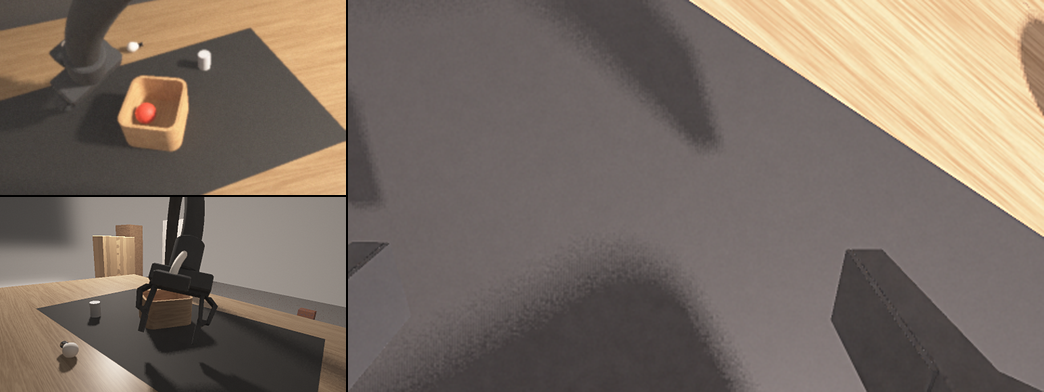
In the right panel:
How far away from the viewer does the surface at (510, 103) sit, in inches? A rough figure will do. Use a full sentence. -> From the lens, the surface at (510, 103) is about 5 inches away.
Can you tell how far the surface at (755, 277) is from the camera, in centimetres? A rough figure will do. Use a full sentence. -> Measured from the camera, the surface at (755, 277) is 13 centimetres away.
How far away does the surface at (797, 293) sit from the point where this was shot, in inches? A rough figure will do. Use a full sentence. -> Seen from the camera, the surface at (797, 293) lies at a depth of 5 inches.
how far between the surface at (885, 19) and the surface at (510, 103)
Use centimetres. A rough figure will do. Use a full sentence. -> Measured point to point, the surface at (885, 19) and the surface at (510, 103) are 13 centimetres apart.
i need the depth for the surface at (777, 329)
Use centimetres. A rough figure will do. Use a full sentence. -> From the lens, the surface at (777, 329) is about 13 centimetres away.
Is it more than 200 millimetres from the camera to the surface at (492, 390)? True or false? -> false
